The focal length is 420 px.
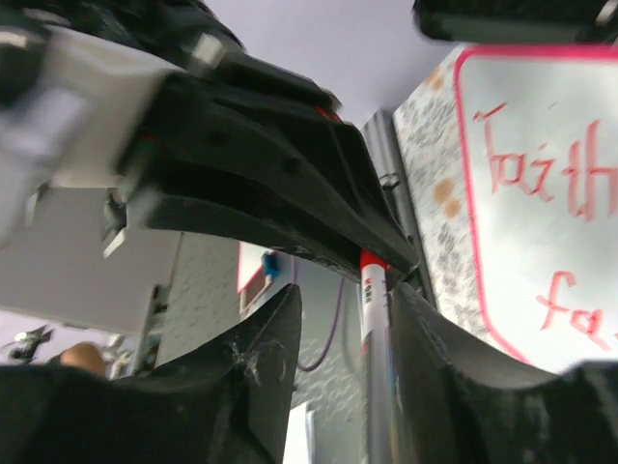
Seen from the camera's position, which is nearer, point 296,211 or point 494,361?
point 494,361

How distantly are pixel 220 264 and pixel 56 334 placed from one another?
1236 mm

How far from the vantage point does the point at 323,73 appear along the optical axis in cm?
79.7

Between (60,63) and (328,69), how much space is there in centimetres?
71.6

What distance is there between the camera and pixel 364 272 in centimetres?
19.1

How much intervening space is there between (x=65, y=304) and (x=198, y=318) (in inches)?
26.58

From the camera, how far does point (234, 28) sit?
730mm

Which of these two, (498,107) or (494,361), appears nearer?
(494,361)

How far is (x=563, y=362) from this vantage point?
312 mm

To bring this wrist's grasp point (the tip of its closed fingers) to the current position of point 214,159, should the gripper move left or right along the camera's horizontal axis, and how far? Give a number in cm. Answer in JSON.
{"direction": "left", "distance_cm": 4.7}

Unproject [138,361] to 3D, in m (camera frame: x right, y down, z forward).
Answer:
(-0.905, 0.690, 2.310)

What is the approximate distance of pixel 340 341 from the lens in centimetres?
67.9

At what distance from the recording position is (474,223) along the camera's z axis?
36.2 centimetres

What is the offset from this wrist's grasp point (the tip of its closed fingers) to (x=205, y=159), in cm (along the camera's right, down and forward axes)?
(-5.0, -4.6, 0.5)

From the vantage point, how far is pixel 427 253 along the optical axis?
577mm

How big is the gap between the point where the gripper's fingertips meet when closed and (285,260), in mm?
843

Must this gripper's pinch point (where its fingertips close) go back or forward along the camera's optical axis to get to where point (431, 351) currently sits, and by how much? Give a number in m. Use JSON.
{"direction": "back", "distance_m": 0.064}

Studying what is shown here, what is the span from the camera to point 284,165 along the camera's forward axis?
0.165 meters

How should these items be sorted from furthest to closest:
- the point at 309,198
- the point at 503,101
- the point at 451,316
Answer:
the point at 451,316 → the point at 503,101 → the point at 309,198

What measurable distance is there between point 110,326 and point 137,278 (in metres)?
0.311

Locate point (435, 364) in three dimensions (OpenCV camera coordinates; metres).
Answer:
(0.025, 0.026, 0.079)

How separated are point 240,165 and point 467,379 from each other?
0.120 metres

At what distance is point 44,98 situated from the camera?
0.419 feet

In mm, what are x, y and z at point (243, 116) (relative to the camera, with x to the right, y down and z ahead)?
(-23, -41, 151)

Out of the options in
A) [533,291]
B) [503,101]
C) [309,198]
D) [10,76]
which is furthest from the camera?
[533,291]

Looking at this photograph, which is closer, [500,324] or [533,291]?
[533,291]

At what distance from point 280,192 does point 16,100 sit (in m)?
0.088
